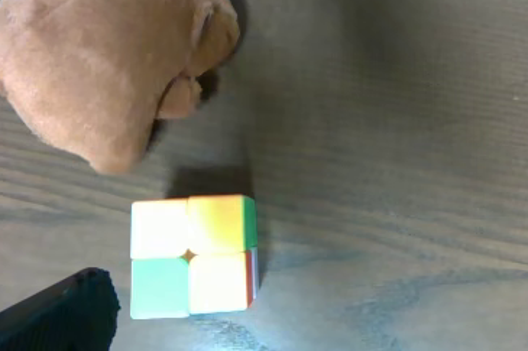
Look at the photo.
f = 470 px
Operator: Gripper aimed at the brown plush toy, within 50 mm? (yes/no)
Robot: No
Operator: Measure the gap from the fingertips to the small coloured puzzle cube. A rough figure will do.
Robot: Looks like 123 mm.
